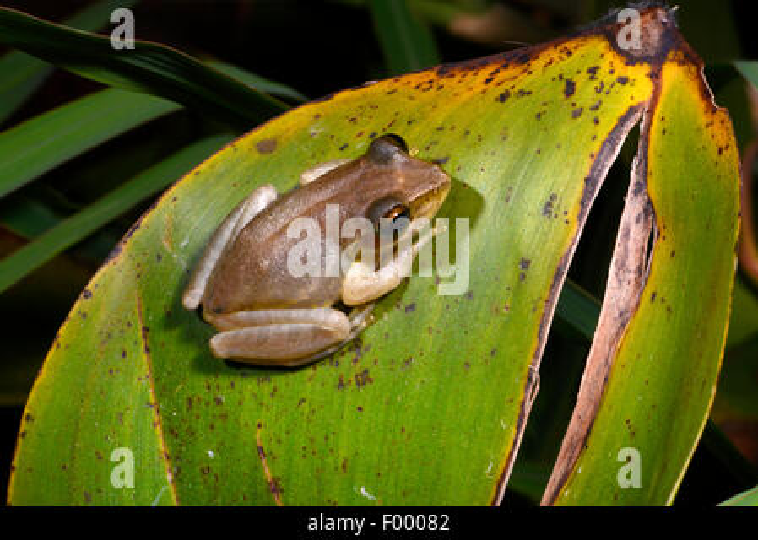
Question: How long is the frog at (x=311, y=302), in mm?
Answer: 34 mm

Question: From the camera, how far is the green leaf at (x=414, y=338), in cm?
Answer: 9.0 cm

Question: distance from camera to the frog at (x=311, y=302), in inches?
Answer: 4.2 in

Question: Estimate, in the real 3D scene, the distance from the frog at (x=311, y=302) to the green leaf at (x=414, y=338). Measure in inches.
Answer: 0.8 in

